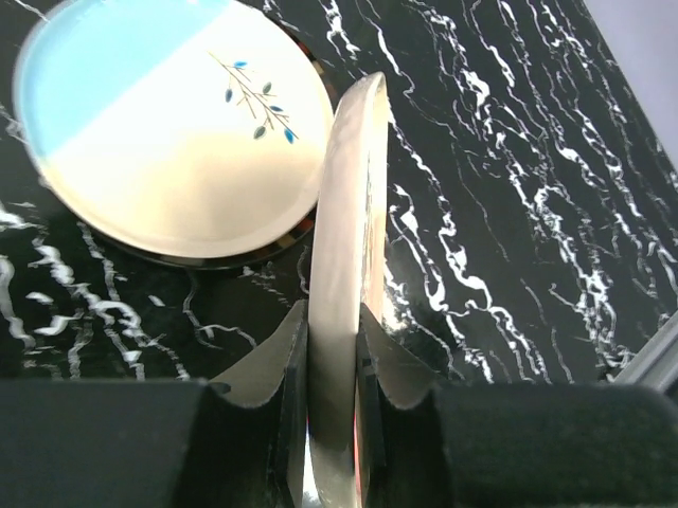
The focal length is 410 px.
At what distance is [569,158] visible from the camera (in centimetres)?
47.9

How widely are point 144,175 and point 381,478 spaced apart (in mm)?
254

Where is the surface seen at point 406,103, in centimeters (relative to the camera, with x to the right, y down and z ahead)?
(6.5, -15.2, 40.5)

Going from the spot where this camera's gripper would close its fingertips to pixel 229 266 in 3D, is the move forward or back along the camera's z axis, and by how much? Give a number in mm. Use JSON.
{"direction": "forward", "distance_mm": 136}

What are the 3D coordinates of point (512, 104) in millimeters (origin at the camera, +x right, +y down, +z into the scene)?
(193, -173, 462)

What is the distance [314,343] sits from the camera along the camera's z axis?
0.381 feet

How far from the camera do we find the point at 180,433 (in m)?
0.033

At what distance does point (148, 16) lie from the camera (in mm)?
291

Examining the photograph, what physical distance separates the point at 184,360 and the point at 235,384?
23.6 centimetres

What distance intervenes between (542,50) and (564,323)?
33.2 cm

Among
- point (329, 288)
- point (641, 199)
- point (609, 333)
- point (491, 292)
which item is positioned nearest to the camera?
point (329, 288)

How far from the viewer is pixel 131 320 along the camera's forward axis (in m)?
0.280

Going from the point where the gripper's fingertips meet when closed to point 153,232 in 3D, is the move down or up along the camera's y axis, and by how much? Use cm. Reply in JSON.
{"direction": "up", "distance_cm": 3.5}

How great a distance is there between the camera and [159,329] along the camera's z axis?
0.285 metres

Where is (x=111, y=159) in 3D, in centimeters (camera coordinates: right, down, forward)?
(-14.6, -6.3, 26.2)

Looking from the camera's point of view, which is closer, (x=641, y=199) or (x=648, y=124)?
(x=641, y=199)

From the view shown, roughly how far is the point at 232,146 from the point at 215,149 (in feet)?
0.041

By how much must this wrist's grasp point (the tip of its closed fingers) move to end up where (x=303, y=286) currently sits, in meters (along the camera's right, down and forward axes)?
(-0.028, 0.003, 0.180)

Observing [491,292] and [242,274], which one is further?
[491,292]

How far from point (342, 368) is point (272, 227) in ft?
0.612

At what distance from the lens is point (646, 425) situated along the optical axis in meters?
0.032

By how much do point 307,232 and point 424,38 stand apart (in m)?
0.256

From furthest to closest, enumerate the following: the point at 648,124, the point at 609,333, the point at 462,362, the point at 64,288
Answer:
the point at 648,124 > the point at 609,333 > the point at 462,362 > the point at 64,288

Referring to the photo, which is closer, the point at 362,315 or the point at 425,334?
the point at 362,315

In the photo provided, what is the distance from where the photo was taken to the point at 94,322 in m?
0.271

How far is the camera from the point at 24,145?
0.276 m

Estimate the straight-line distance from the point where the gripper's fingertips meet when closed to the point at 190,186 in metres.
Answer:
0.175
